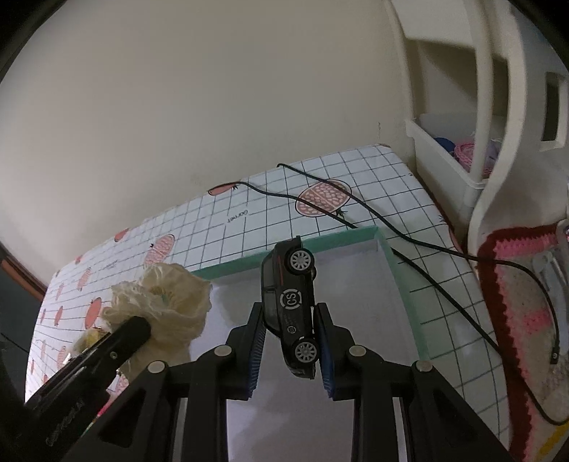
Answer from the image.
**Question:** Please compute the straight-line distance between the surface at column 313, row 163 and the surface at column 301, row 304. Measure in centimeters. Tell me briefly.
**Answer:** About 24.1 cm apart.

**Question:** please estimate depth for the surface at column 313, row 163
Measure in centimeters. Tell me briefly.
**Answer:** Maybe 29.9 cm.

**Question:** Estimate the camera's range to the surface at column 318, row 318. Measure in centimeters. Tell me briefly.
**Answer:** Estimated at 9.5 cm.

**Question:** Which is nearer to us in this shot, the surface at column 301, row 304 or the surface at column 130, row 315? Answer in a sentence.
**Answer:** It's the surface at column 301, row 304.

